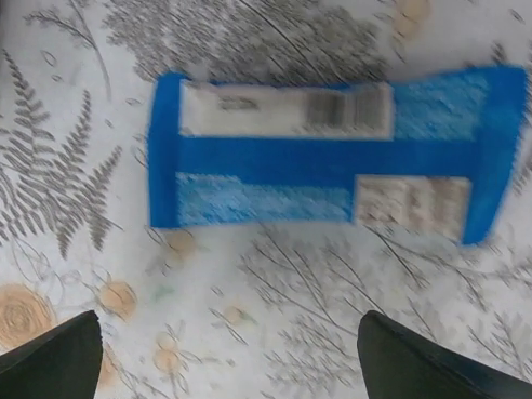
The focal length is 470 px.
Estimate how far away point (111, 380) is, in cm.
23.7
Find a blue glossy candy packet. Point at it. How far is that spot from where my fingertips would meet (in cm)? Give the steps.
Where the fingertips would meet: pixel (228, 322), depth ~ 14.9 cm
Blue glossy candy packet: pixel (374, 154), depth ~ 16.7 cm
Ahead = object depth - fingertip depth = 16.7 - 14.9 = 1.8 cm
Right of the fingertips ~ 5.2 cm
Down from the fingertips ~ -5.8 cm
Distance = sqrt(ahead**2 + right**2 + down**2) = sqrt(1.8**2 + 5.2**2 + (-5.8)**2) = 8.0 cm
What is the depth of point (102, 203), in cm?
21.7
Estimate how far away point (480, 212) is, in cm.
17.2
